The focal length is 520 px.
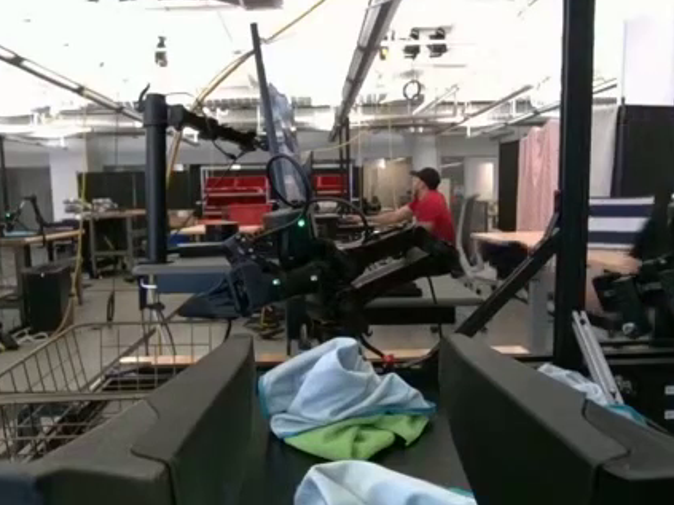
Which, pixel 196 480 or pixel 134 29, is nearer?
pixel 196 480

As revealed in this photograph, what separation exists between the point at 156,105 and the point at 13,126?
5118 millimetres

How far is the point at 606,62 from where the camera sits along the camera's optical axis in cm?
396.8

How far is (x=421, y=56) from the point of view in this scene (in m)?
5.120

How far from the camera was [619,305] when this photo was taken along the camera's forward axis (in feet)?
2.562

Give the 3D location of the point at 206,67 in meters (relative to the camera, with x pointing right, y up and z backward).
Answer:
(-1.329, 1.869, -5.182)

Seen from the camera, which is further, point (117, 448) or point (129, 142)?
point (129, 142)

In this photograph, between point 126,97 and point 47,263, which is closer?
point 47,263

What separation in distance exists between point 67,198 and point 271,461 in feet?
18.761

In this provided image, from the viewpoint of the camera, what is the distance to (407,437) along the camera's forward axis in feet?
1.977

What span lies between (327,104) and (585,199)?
14.930 feet

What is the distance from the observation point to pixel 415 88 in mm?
5182

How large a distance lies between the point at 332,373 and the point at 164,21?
5.197 meters

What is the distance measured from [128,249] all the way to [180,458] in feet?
20.613

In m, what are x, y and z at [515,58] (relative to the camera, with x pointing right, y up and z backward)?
(1.708, 1.870, -5.124)

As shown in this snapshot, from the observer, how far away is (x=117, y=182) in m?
5.550

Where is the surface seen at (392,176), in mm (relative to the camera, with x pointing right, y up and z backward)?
(546, 761, -5238)

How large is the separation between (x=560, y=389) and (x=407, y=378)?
0.754 meters

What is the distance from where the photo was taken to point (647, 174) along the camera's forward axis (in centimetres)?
272.0

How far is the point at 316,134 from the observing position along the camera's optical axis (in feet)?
17.189

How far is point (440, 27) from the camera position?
5.062 meters

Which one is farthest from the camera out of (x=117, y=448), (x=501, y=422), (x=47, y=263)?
(x=47, y=263)

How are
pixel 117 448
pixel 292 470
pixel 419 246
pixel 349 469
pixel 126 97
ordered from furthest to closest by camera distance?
1. pixel 126 97
2. pixel 419 246
3. pixel 292 470
4. pixel 349 469
5. pixel 117 448
